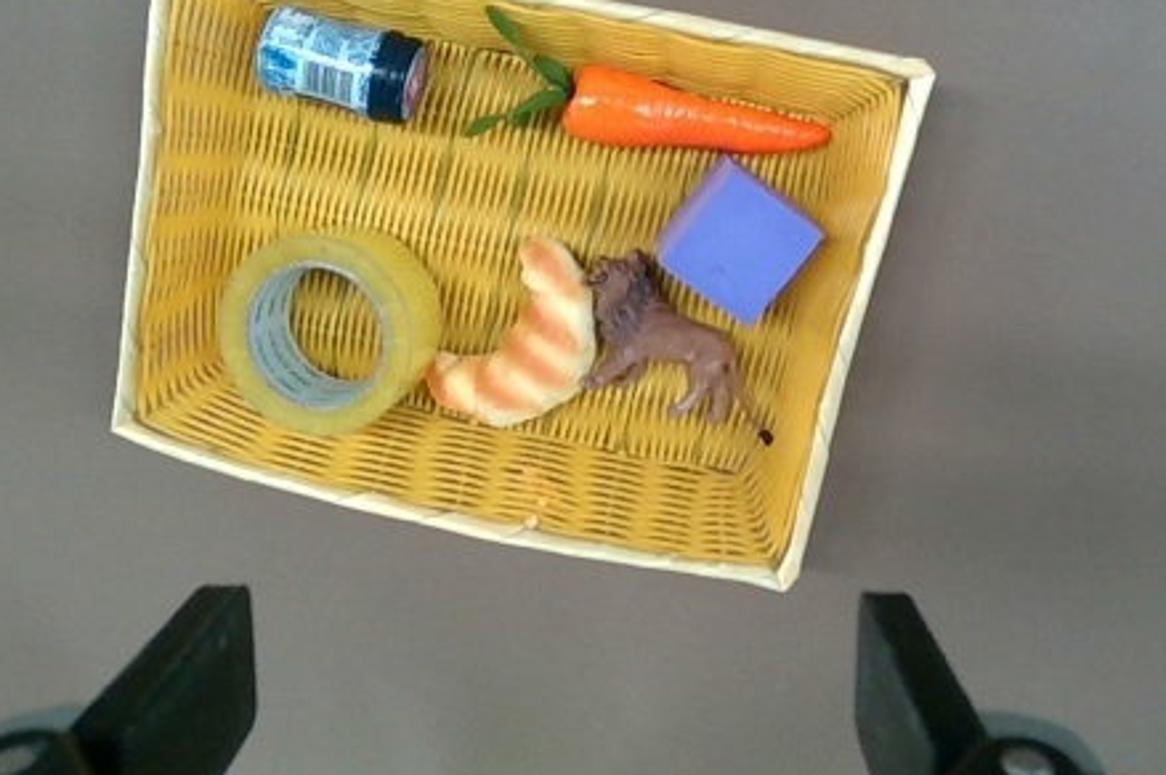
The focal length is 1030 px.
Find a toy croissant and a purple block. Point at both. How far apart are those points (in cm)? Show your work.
Toy croissant: pixel (540, 359), depth: about 57.6 cm
Purple block: pixel (737, 240), depth: about 52.9 cm
Difference in the image plane: about 12.4 cm
Depth difference = 57.6 - 52.9 = 4.7 cm
Total distance = sqrt(difference in the image plane^2 + depth difference^2) = sqrt(12.4^2 + 4.7^2) = 13.3 cm
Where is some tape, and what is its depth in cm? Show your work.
Location: (282, 383)
Edges: (221, 333), (439, 333)
Size in pixels = 439 - 221 = 218 px
Physical size: about 11.9 cm
Depth = focal length * physical size / size in pixels = 1030 * 11.9 / 218 = 56.2 cm
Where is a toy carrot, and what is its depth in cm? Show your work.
Location: (617, 107)
Edges: (545, 81), (830, 132)
Size in pixels = sqrt((830 - 545)^2 + (132 - 81)^2) = 290 px
Physical size: about 15.7 cm
Depth = focal length * physical size / size in pixels = 1030 * 15.7 / 290 = 55.8 cm
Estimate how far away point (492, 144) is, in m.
0.586
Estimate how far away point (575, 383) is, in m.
0.576
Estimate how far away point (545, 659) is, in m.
0.642
